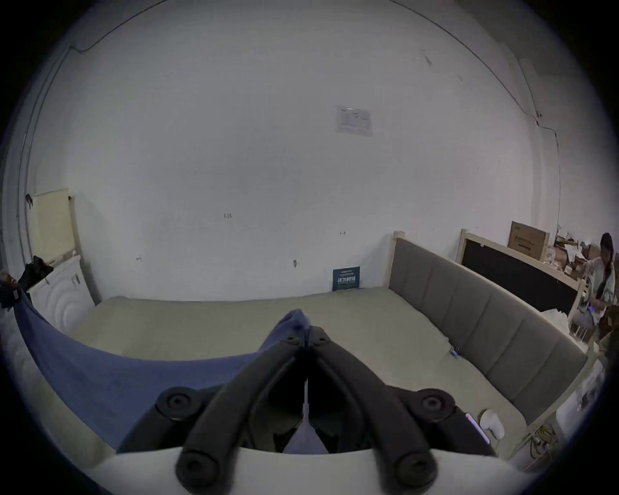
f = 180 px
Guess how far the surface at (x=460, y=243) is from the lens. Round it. It's roughly 127 centimeters from the lens.
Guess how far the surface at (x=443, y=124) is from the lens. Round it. It's roughly 93 centimeters from the lens.
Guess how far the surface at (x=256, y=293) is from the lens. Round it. It's roughly 102 centimeters from the lens.
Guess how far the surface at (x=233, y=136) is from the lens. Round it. It's roughly 75 centimeters from the lens.
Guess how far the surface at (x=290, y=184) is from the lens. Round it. It's roughly 89 centimeters from the lens.
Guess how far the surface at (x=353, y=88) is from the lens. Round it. It's roughly 77 centimeters from the lens.
